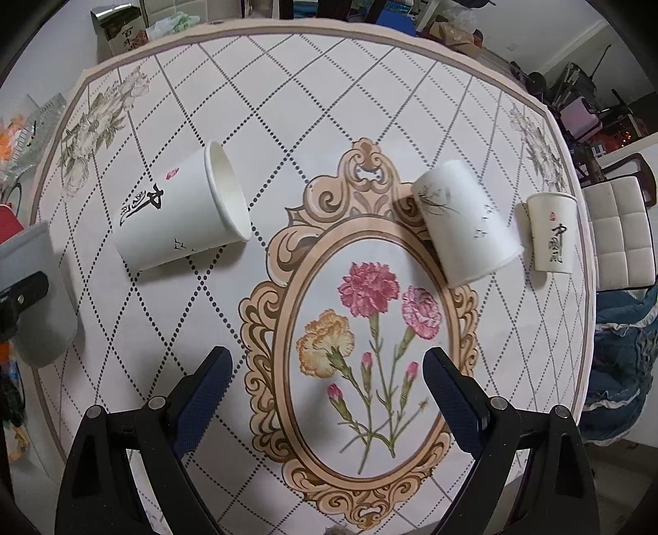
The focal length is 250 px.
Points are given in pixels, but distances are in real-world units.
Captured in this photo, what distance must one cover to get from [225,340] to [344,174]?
0.541 feet

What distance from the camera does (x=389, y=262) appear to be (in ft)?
0.662

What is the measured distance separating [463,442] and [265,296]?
0.523 ft

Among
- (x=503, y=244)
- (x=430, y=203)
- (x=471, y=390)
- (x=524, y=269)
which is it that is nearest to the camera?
(x=471, y=390)

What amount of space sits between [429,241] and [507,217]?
0.122 meters

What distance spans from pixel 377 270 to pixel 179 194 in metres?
0.153

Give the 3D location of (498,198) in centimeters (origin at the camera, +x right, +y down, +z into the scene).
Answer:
(19.5, -9.1, 22.8)

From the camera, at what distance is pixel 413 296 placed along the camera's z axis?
8.01 inches

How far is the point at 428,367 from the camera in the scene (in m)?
0.105

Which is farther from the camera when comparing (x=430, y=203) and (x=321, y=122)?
(x=321, y=122)

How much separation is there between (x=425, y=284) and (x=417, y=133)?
0.154m

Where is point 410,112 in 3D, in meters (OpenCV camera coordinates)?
(0.090, -0.178, 0.217)

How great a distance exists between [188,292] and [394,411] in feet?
0.650

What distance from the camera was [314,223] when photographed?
0.195m

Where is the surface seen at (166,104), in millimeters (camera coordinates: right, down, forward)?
(-169, -185, 180)

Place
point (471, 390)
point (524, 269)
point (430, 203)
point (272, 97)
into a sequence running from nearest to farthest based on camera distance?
point (471, 390)
point (430, 203)
point (272, 97)
point (524, 269)

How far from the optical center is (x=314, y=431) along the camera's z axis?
18.4cm

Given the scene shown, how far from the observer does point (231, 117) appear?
0.189 metres

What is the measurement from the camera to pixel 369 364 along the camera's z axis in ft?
0.637

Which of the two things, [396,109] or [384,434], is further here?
[396,109]

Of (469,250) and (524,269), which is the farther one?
(524,269)

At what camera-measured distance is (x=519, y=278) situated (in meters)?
0.226

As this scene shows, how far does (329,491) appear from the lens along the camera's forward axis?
181mm
